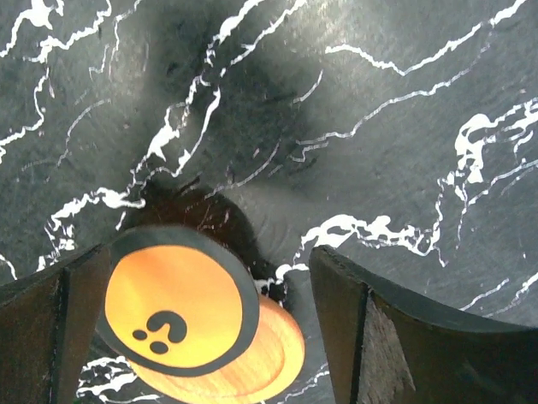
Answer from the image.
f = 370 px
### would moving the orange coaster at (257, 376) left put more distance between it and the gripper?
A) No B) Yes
A) No

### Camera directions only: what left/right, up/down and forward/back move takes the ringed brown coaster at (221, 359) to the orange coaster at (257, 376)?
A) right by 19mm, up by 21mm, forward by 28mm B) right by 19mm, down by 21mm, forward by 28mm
B) right by 19mm, down by 21mm, forward by 28mm

